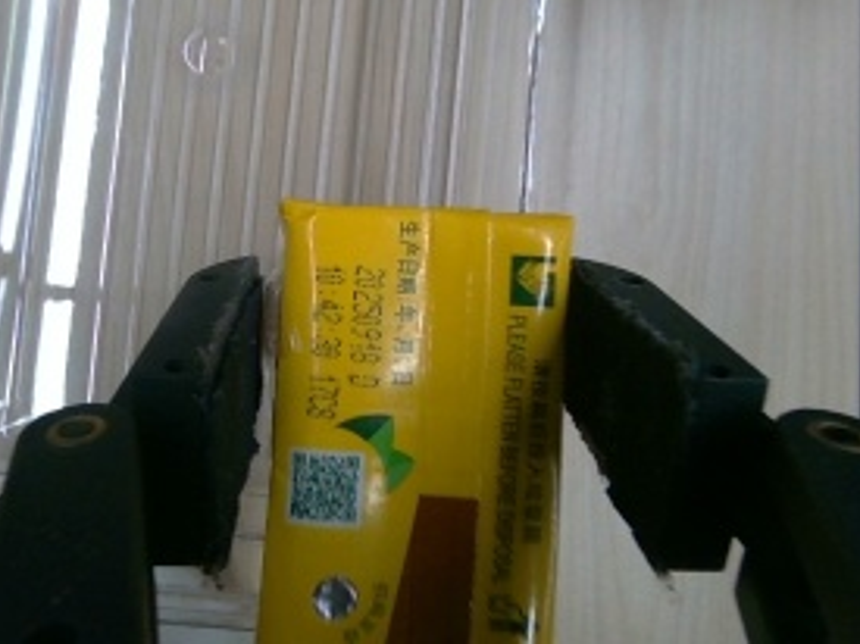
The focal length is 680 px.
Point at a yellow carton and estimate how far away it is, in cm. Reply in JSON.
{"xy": [411, 526], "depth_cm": 7.5}
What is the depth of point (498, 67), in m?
0.208
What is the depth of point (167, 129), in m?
0.203
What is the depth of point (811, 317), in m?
0.211
